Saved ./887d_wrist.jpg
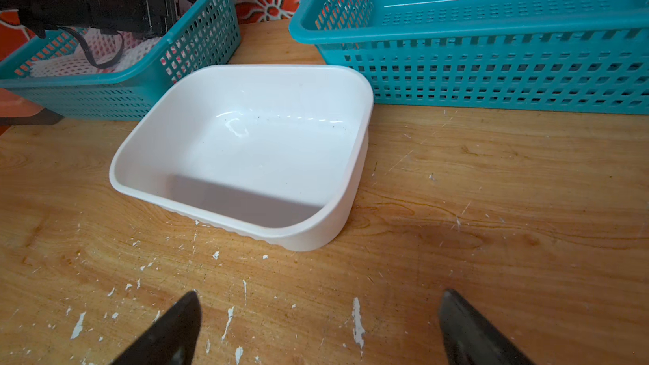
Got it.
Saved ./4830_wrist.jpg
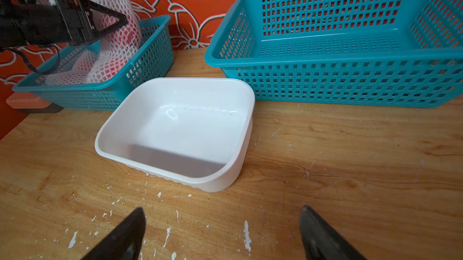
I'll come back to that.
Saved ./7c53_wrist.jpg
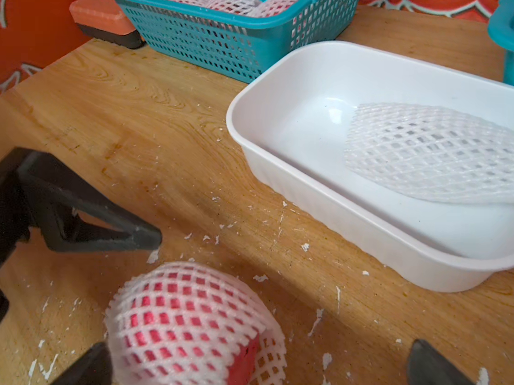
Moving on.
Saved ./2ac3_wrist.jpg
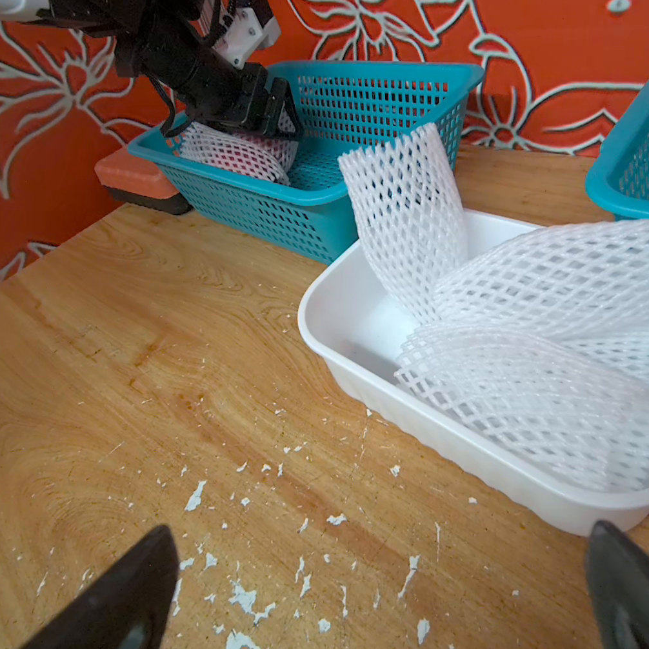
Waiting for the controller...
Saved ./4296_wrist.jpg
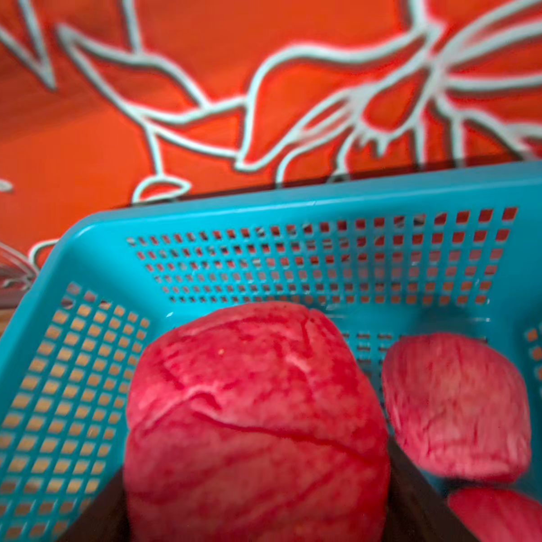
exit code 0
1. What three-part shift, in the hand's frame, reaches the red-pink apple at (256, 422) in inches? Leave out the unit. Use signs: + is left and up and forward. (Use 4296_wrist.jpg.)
0.1, 1.3, -0.8
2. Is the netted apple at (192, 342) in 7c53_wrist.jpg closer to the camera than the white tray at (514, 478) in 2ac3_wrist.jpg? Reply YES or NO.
YES
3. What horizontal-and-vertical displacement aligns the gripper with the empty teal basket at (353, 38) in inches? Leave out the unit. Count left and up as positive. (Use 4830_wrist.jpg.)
-10.8, 2.7
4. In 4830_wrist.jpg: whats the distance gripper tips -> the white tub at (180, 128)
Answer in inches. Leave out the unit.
10.1
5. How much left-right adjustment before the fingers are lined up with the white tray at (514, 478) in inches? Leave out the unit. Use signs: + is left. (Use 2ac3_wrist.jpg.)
-2.5
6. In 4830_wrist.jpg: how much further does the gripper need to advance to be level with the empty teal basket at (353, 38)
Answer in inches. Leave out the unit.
13.1
